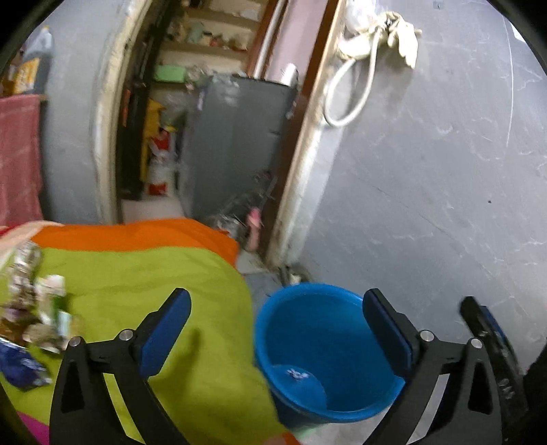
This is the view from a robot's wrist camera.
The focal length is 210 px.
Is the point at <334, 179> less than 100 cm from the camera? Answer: Yes.
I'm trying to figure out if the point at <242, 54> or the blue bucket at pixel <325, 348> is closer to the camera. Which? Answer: Looks like the blue bucket at pixel <325, 348>.
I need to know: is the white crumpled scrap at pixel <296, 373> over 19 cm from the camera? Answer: Yes.
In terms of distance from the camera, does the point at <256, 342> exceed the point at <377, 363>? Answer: No.
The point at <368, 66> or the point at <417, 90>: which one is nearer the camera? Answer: The point at <417, 90> is closest.
